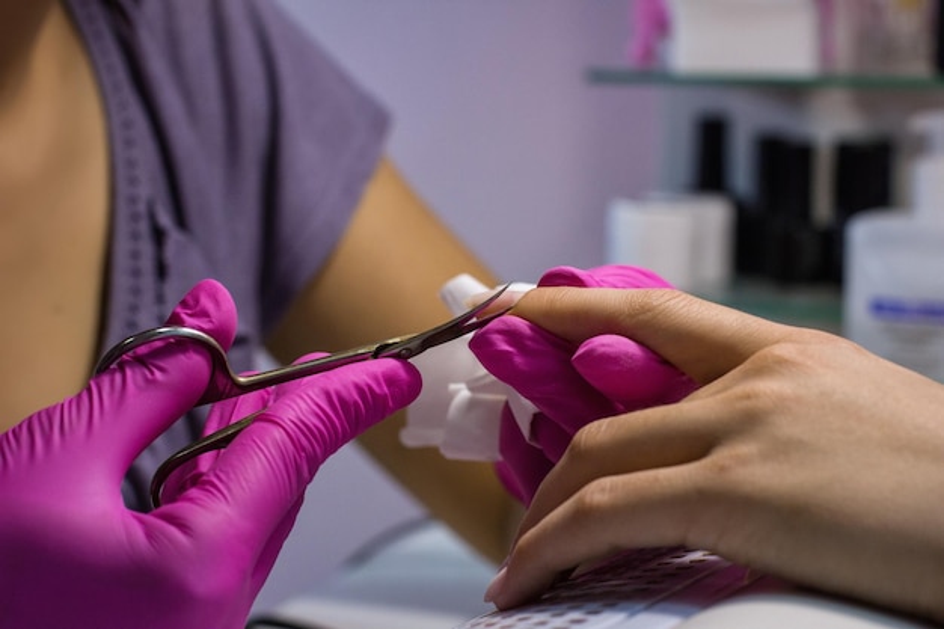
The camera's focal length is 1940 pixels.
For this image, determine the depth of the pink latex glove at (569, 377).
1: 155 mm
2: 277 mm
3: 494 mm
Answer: 3
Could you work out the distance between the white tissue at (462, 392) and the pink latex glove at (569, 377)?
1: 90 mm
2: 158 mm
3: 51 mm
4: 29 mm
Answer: 3
